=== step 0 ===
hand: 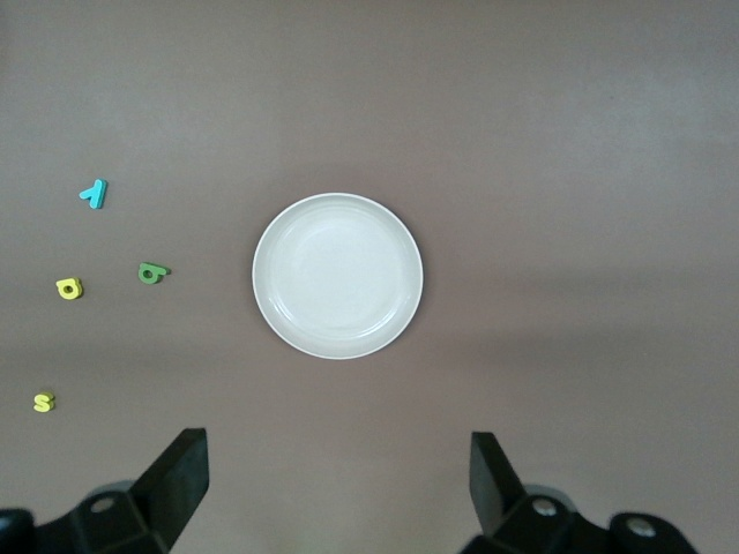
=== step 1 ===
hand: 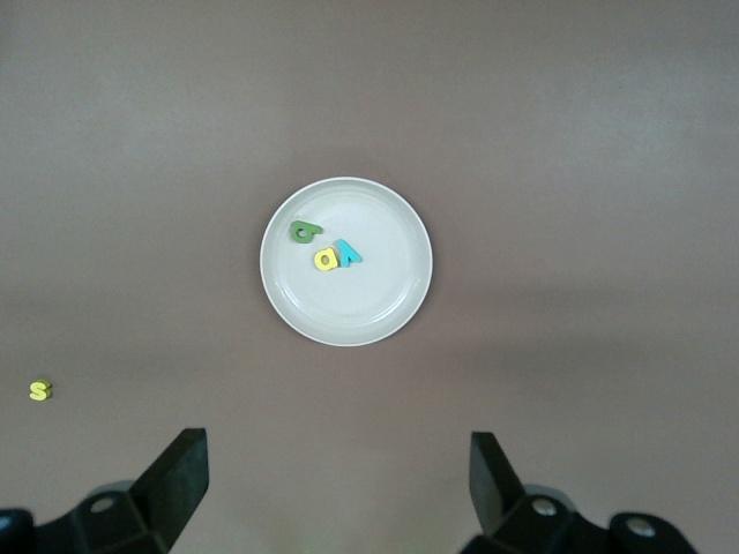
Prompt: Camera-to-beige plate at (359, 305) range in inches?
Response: roughly 21.5 in

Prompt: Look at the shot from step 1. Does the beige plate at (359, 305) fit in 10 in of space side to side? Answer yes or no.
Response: yes

